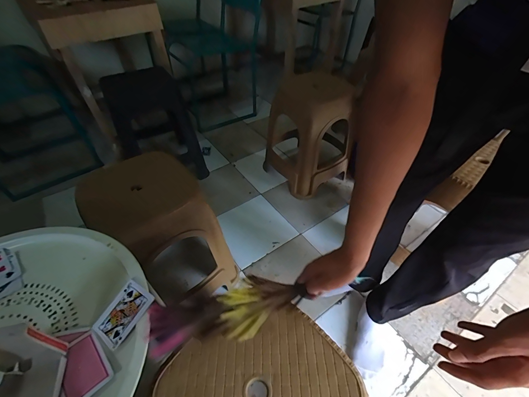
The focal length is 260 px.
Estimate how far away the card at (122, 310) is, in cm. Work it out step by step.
Endpoints: (144, 288), (102, 340)
Actual span ≈ 10.2 cm
Span in pixels = √((144 − 102)² + (340 − 288)²) = 67 px
Distance from the camera = focal length × actual span ÷ span in pixels = 260 × 10.2 ÷ 67 = 39.6 cm
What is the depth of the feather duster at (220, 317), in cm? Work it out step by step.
Endpoints: (148, 336), (305, 289)
Actual span ≈ 26.5 cm
Span in pixels = √((305 − 148)² + (336 − 289)²) = 164 px
Distance from the camera = focal length × actual span ÷ span in pixels = 260 × 26.5 ÷ 164 = 42.0 cm
